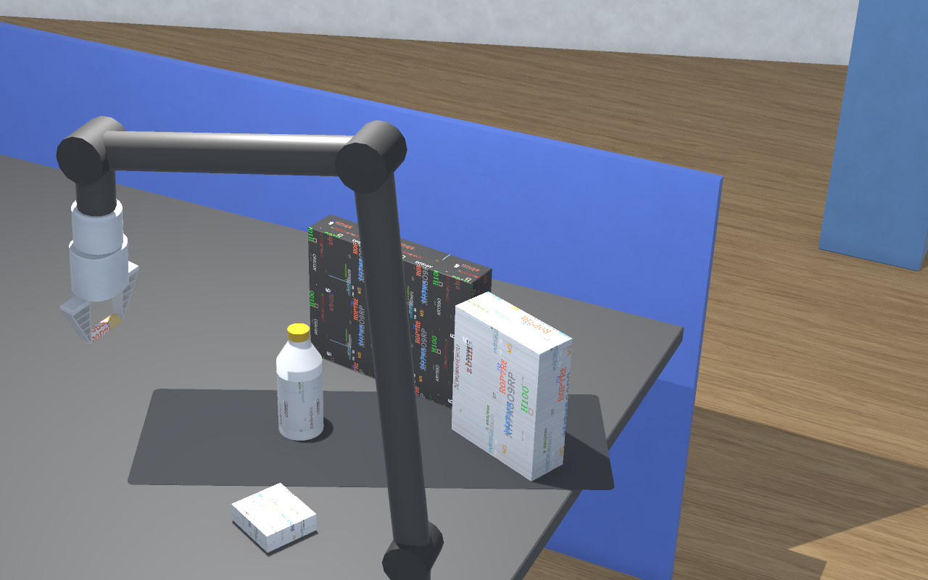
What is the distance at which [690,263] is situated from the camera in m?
2.455

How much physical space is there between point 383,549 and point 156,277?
0.808 metres

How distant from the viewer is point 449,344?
84.46 inches

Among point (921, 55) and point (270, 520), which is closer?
point (270, 520)

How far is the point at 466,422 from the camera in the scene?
2.117 meters

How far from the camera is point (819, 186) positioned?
170.03 inches

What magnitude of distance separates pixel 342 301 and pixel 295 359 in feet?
0.643

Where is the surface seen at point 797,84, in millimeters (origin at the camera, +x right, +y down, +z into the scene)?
(1116, -689, 5014)

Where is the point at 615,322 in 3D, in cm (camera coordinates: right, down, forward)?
(24.6, 5.2, 242.9)

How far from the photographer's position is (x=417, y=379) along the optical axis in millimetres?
2211

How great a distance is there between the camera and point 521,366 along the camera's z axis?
1.982m

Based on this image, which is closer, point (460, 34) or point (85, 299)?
point (85, 299)

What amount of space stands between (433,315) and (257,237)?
61.6 cm

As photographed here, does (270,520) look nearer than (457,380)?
Yes

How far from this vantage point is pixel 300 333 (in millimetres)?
2052

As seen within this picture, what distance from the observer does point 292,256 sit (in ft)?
8.502

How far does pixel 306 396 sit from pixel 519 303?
20.31 inches
